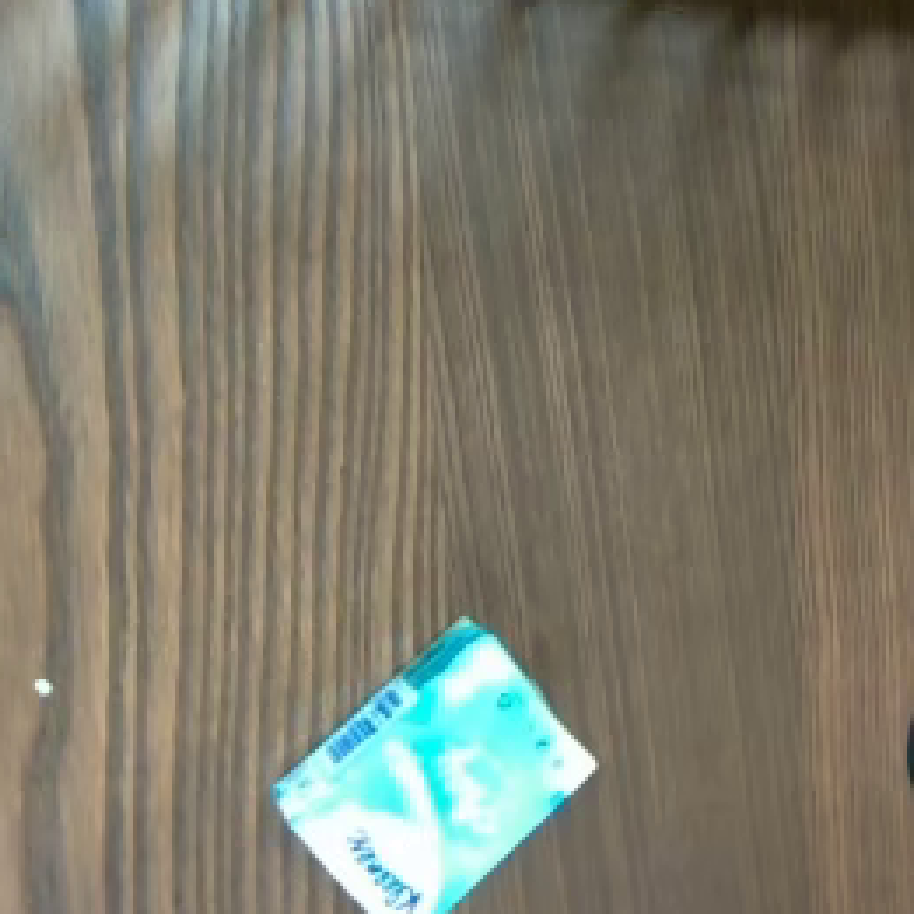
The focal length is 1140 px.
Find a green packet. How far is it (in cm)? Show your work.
Location: (453, 768)
Edge pixels: (368, 706), (503, 857)
Size in the image = √((503 - 368)² + (857 - 706)²) = 203 px
Real size ≈ 5.5 cm
Depth = focal length · real size / size in the image = 1140 · 5.5 / 203 = 30.9 cm
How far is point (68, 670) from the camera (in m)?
0.307
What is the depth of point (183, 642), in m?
0.315
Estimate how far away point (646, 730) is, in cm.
35.2
